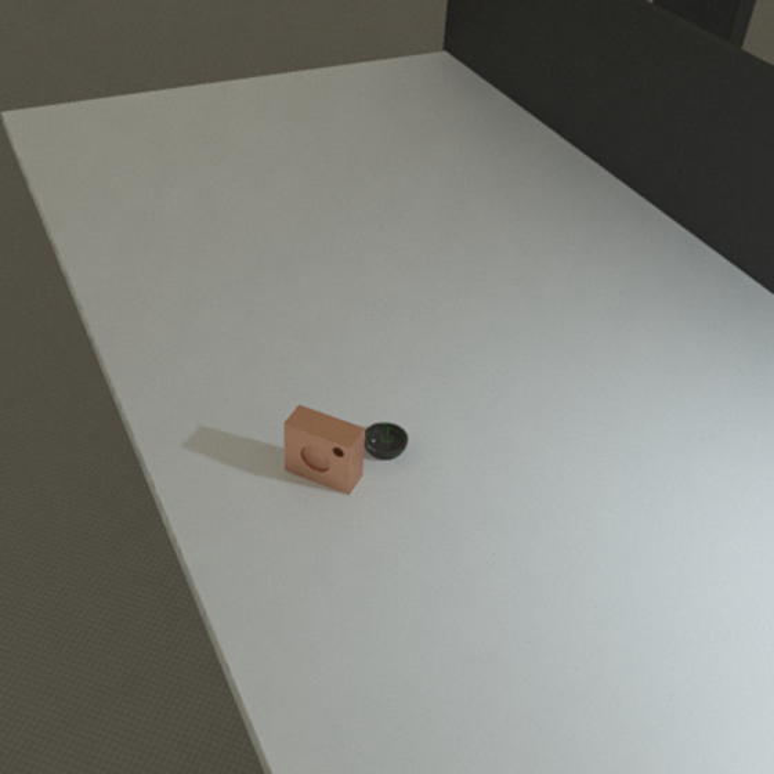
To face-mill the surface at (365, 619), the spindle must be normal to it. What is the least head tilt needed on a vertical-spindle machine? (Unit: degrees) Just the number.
0
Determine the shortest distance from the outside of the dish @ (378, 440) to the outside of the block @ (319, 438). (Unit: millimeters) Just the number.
26
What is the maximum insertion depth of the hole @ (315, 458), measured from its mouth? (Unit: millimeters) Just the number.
5
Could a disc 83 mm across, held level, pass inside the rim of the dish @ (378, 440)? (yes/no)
No.
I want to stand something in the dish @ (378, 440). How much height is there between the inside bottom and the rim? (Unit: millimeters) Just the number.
13
